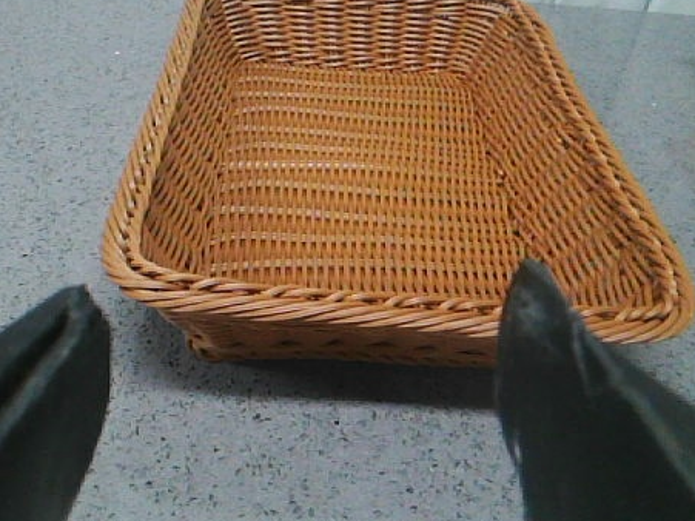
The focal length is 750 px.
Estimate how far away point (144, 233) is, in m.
0.315
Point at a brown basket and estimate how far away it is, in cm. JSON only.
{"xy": [358, 148], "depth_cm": 48.4}
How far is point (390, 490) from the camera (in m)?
0.298
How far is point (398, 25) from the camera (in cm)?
56.6
